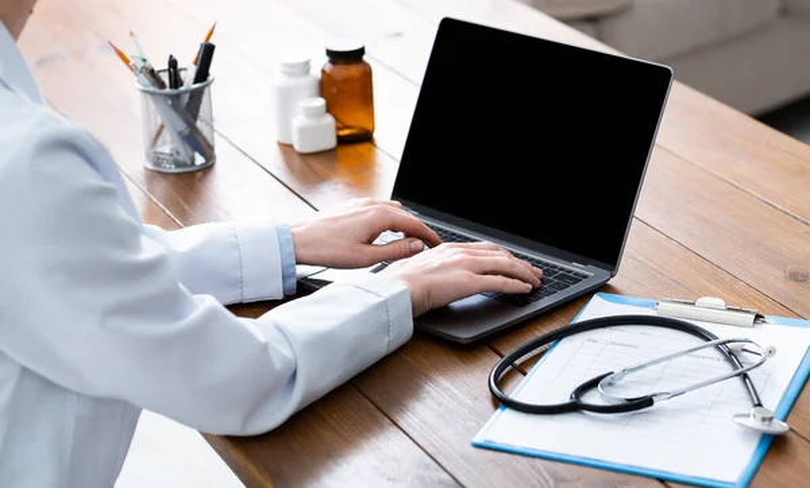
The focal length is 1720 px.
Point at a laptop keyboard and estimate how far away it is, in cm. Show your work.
Position in the image: (548, 268)
Opposite edges: (425, 224), (567, 287)
Apparent size = √((567 - 425)² + (287 - 224)²) = 155 px
True size ≈ 15.4 cm
Distance from the camera = focal length · true size / apparent size = 1720 · 15.4 / 155 = 170.9 cm
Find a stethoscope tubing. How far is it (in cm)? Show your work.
Position in the image: (594, 383)
Opposite edges: (489, 380), (729, 351)
Apparent size = √((729 - 489)² + (380 - 351)²) = 242 px
True size ≈ 22.0 cm
Distance from the camera = focal length · true size / apparent size = 1720 · 22.0 / 242 = 156.4 cm
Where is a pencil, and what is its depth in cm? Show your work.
Position in the image: (186, 78)
Opposite edges: (153, 144), (215, 22)
Apparent size = √((215 - 153)² + (144 - 22)²) = 137 px
True size ≈ 16.0 cm
Distance from the camera = focal length · true size / apparent size = 1720 · 16.0 / 137 = 200.9 cm
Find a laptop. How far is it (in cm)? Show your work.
Position in the image: (525, 163)
Opposite edges: (444, 336), (579, 47)
Apparent size = √((579 - 444)² + (336 - 47)²) = 319 px
True size ≈ 32.8 cm
Distance from the camera = focal length · true size / apparent size = 1720 · 32.8 / 319 = 176.9 cm
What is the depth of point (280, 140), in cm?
208.1
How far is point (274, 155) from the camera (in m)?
2.05
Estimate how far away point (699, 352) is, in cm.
156.1
